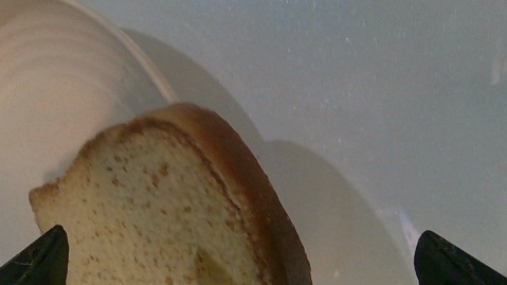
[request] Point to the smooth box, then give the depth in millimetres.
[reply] I can't see the smooth box here.
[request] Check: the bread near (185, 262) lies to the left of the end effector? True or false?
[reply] true
